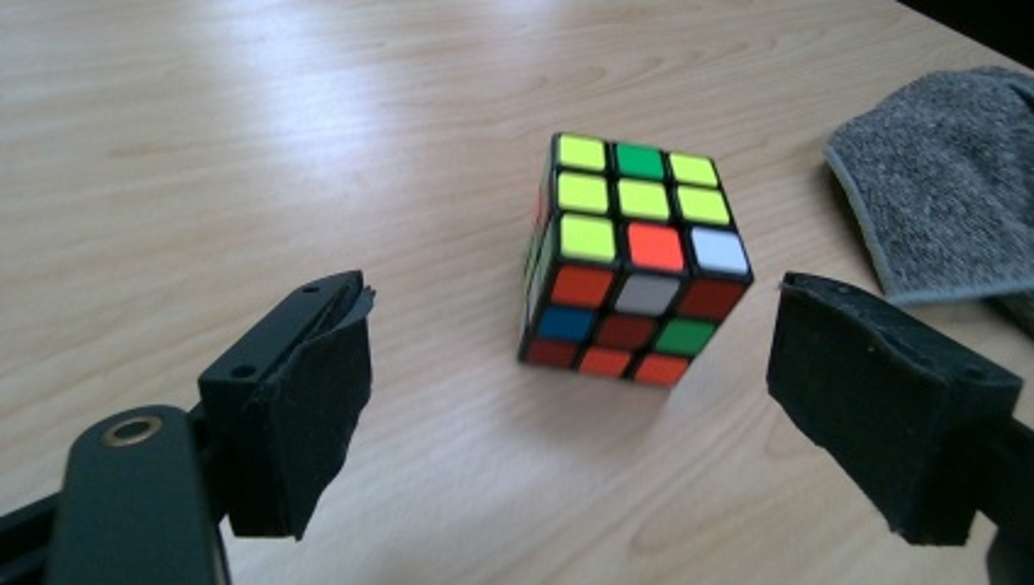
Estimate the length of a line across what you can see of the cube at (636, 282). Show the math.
Physical size ~ 7.4 cm
Opposite edges: (620, 376), (659, 151)
Apparent size = sqrt((659 - 620)**2 + (376 - 151)**2) = 228 px
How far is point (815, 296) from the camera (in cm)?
8.9
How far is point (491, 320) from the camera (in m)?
0.19
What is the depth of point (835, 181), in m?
0.28
